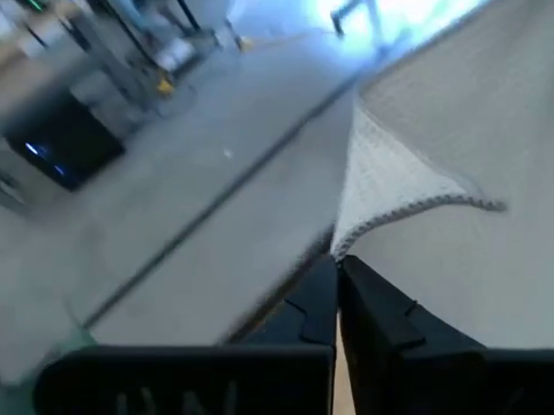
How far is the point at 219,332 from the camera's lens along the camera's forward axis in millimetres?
1471

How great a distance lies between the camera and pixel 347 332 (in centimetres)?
8.9

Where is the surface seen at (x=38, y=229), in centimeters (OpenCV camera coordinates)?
(-145.5, 13.9, 239.2)

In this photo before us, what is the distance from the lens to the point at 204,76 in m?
2.83

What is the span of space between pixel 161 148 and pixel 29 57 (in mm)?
895

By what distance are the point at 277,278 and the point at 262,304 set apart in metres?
0.12

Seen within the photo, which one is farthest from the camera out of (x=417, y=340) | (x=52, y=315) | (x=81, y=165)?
(x=81, y=165)

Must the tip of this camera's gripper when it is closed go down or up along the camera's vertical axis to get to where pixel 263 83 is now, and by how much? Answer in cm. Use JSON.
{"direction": "up", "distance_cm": 83.4}

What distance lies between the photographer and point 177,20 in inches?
122.27

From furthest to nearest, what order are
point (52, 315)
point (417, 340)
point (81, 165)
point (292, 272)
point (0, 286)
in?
point (81, 165) > point (0, 286) > point (52, 315) > point (292, 272) > point (417, 340)

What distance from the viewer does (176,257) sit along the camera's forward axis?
5.950ft

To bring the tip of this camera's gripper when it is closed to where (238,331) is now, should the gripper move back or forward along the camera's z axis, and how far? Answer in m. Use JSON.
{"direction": "forward", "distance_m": 1.330}

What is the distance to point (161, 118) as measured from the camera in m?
2.69

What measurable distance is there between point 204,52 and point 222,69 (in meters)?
0.34

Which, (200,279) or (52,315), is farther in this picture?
(52,315)

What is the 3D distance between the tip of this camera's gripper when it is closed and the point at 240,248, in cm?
160.3

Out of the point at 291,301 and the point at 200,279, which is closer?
the point at 291,301

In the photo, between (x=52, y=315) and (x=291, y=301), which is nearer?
(x=291, y=301)

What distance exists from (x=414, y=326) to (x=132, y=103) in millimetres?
3110

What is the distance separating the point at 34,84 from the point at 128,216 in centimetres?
103.7

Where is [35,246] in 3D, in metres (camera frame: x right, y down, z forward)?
(-1.414, 0.228, 2.290)

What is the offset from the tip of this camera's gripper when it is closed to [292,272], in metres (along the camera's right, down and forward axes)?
(0.047, 0.243, 1.397)

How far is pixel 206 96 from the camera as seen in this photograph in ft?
8.68

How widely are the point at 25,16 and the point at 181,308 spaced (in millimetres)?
1841

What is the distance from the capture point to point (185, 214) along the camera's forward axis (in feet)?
6.44

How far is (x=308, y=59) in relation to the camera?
8.069ft

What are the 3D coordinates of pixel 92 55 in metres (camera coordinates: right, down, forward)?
(-1.159, -0.960, 2.454)
